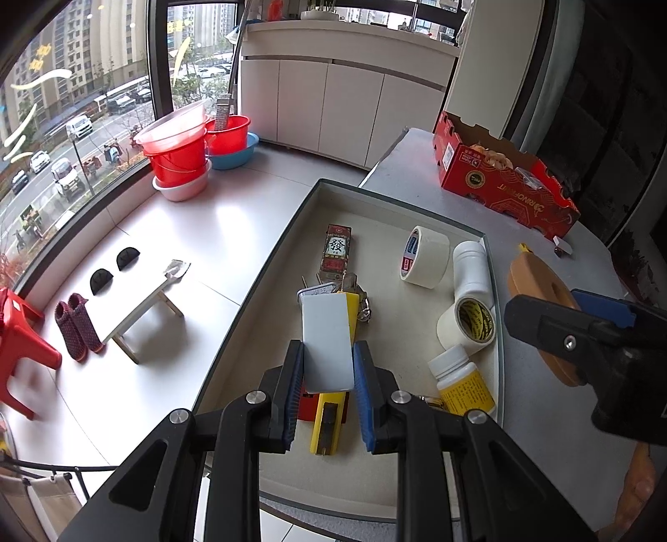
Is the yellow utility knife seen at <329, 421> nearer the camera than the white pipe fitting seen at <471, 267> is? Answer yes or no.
yes
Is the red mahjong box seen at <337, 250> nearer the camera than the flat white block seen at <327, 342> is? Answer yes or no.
no
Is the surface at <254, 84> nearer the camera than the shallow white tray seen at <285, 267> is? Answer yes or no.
no
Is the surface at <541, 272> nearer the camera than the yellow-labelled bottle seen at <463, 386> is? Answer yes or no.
yes
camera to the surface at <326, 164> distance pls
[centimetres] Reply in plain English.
Relative to the camera, the surface at <326, 164> sits at a depth of 138.3 centimetres.
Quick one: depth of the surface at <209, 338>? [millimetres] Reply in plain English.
The estimated depth of the surface at <209, 338> from the camera is 731 millimetres.
